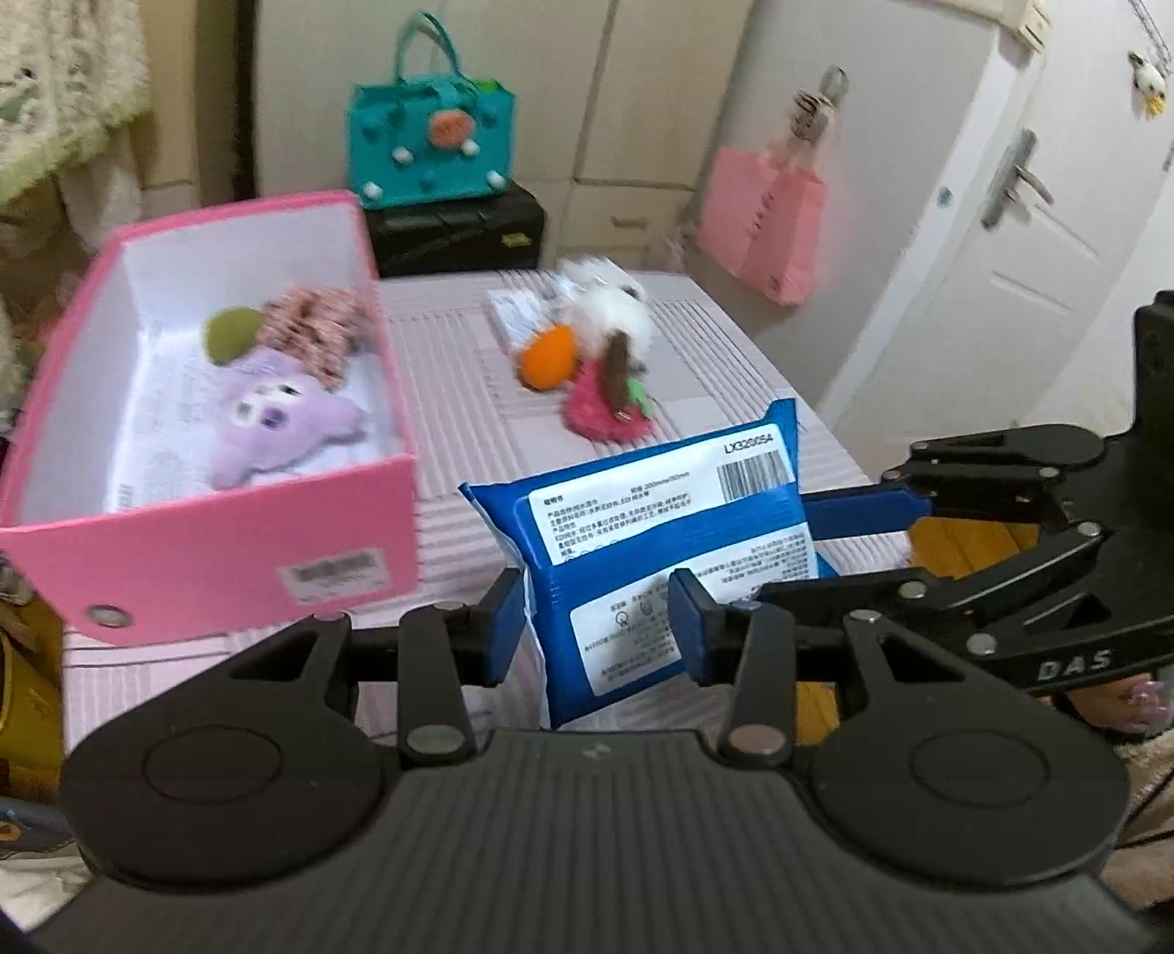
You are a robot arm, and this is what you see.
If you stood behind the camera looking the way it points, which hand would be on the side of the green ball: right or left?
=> left
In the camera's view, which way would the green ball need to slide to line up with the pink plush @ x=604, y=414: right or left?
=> right
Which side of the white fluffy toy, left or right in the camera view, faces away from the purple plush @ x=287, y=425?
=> right
